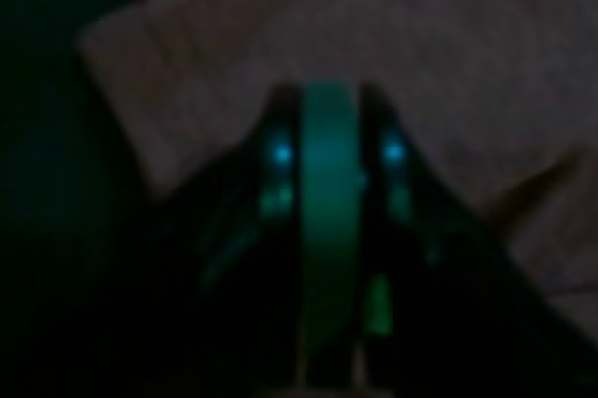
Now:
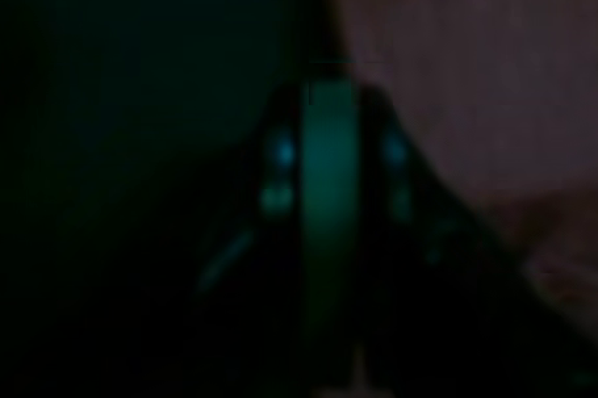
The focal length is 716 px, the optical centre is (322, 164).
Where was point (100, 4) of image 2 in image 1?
out of view
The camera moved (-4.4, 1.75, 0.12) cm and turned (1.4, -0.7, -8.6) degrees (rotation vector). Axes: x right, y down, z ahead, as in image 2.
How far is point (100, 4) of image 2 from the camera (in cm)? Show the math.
Same point in image 1: out of view, so can't triangulate
Estimated depth ≈ 15.7 cm
